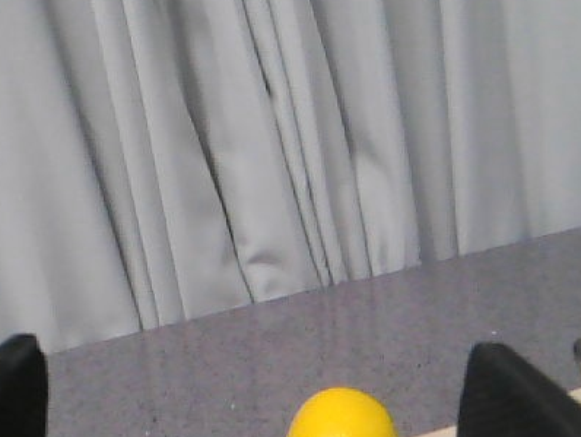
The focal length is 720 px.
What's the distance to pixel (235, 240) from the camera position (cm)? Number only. 79.3
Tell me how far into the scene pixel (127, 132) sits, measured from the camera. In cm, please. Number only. 70.6
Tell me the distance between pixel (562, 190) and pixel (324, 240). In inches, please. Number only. 12.3
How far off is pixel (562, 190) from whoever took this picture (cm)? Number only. 89.5
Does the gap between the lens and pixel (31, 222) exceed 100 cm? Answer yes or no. No.
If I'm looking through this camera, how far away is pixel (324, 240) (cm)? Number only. 80.3
